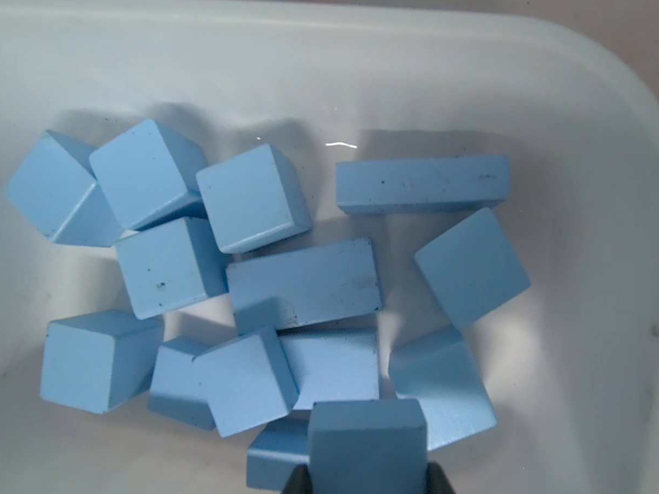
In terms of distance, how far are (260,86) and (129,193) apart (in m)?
0.063

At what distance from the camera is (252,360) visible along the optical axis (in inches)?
5.51

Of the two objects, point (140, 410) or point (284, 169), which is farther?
point (140, 410)

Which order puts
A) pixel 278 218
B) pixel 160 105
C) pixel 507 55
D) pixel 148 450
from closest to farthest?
pixel 507 55
pixel 278 218
pixel 160 105
pixel 148 450

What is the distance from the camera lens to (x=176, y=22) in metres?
0.110

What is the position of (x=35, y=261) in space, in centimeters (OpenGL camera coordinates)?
(-13.1, -0.7, -17.7)

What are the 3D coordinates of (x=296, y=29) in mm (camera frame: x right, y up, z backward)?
(-8, 54, -103)

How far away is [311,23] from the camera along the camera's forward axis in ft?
0.329

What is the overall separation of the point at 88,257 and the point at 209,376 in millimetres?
91

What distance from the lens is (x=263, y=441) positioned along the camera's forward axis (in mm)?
144

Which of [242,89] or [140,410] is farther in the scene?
[140,410]

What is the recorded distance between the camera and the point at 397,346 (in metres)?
0.155

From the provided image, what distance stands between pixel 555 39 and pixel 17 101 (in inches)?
7.07

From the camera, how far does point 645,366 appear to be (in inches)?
3.46

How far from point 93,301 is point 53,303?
0.70 inches

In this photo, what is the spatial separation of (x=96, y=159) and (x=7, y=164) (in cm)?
4.1

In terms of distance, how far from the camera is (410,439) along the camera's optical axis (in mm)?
79

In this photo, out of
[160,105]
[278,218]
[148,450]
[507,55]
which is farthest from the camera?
[148,450]

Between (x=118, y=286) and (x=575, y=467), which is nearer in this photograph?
(x=575, y=467)

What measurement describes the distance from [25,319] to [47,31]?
0.117 m

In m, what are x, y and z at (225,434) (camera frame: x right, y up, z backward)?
(-0.039, -0.068, -0.141)

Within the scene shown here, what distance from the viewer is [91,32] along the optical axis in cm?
12.1

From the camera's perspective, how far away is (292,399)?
142 millimetres
